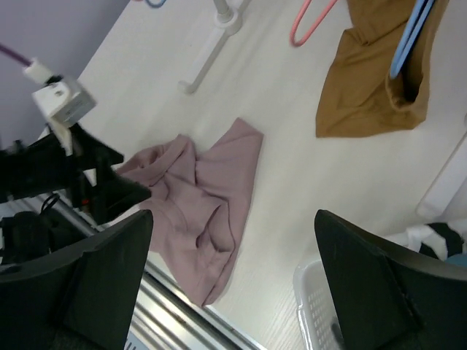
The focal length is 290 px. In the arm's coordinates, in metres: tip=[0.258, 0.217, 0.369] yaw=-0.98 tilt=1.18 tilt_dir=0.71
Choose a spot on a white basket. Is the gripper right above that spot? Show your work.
White basket: at (315, 310)
Going straight down, the gripper lands at: (296, 248)
Error right in the picture ~ 0.026 m
Error up in the picture ~ -0.085 m
Picture right, in the arm's axes = (cos(yaw), sin(yaw)) = (cos(-0.98), sin(-0.98)) = (0.557, -0.830)
Picture up, in the arm's axes = (-sin(yaw), cos(yaw)) = (0.830, 0.557)
Move = error right * picture right + error up * picture up = 0.026 * (0.557, -0.830) + (-0.085) * (0.830, 0.557) = (-0.056, -0.069) m
Goal = tip + move = (0.258, 0.217) + (-0.056, -0.069) = (0.202, 0.148) m
Length of the move = sqrt((-0.056)**2 + (-0.069)**2) = 0.089 m
Lined up (within 0.02 m)? 0.089 >= 0.02, so no
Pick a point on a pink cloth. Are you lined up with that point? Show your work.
Pink cloth: at (200, 200)
Going straight down, the gripper lands at: (296, 248)
Error right in the picture ~ -0.163 m
Error up in the picture ~ 0.086 m
Picture right, in the arm's axes = (cos(yaw), sin(yaw)) = (cos(-0.98), sin(-0.98)) = (0.557, -0.830)
Picture up, in the arm's axes = (-sin(yaw), cos(yaw)) = (0.830, 0.557)
Move = error right * picture right + error up * picture up = -0.163 * (0.557, -0.830) + 0.086 * (0.830, 0.557) = (-0.019, 0.183) m
Goal = tip + move = (0.258, 0.217) + (-0.019, 0.183) = (0.239, 0.400) m
Length of the move = sqrt((-0.019)**2 + 0.183**2) = 0.184 m
Lined up (within 0.02 m)? 0.184 >= 0.02, so no
